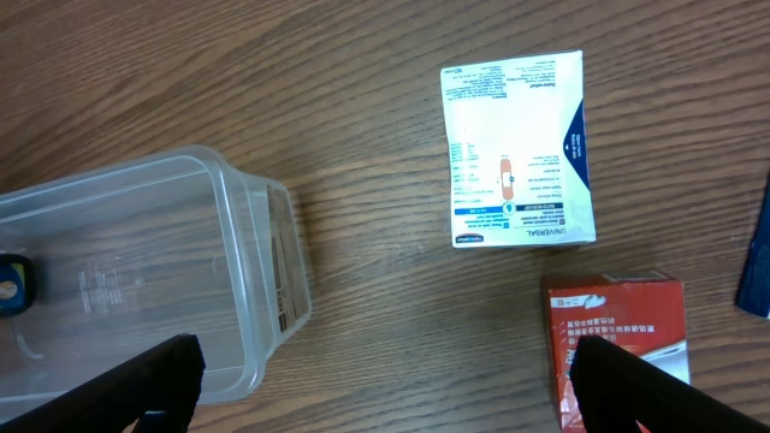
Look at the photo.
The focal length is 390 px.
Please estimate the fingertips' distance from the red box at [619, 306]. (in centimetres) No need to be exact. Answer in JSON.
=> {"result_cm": 19}
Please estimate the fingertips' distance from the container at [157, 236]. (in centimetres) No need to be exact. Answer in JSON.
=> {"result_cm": 30}
